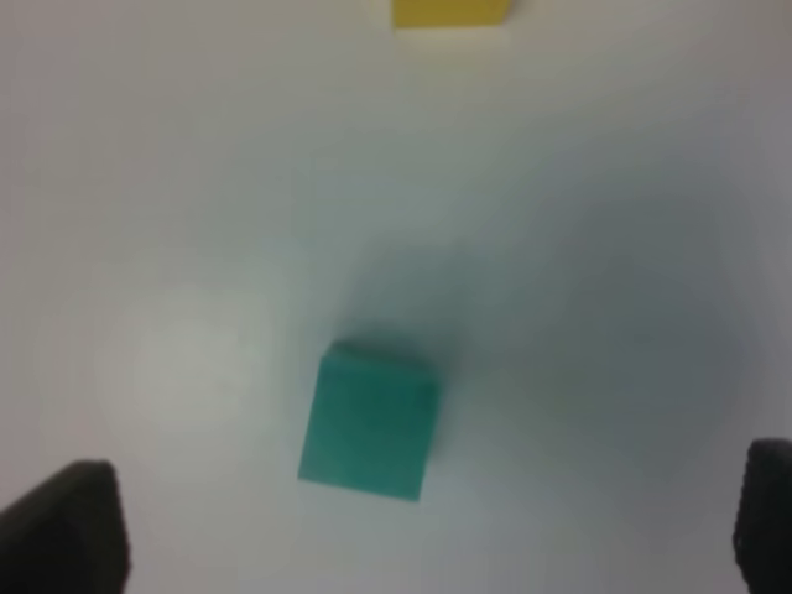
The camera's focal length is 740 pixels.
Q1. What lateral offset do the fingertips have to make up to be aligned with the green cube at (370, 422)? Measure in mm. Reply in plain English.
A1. Something like 12 millimeters left.

